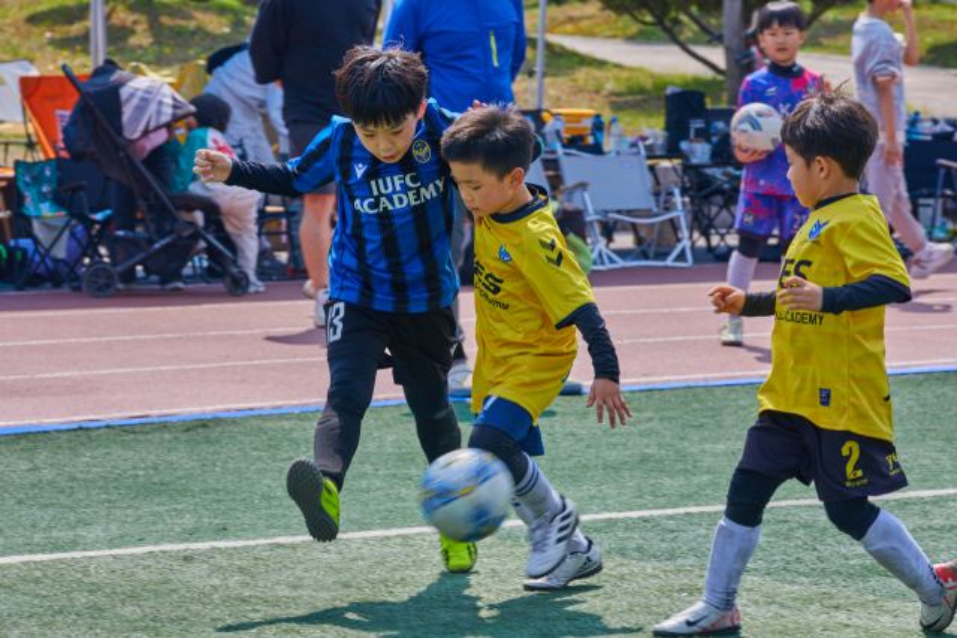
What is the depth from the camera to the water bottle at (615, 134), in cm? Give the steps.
Edge pixels: (615, 116), (613, 153)
Physical span across the line of sight ≈ 39.5 cm
Span in the image = √((615 − 613)² + (153 − 116)²) = 37 px
Focal length ≈ 2330 px
Distance from the camera = focal length × physical span / span in the image = 2330 × 39.5 / 37 = 2487.4 cm
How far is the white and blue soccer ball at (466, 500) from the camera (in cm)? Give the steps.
Edge pixels: (419, 494), (513, 494)
Physical span across the line of sight ≈ 25.1 cm
Span in the image = 513 − 419 = 94 px
Distance from the camera = focal length × physical span / span in the image = 2330 × 25.1 / 94 = 622.2 cm
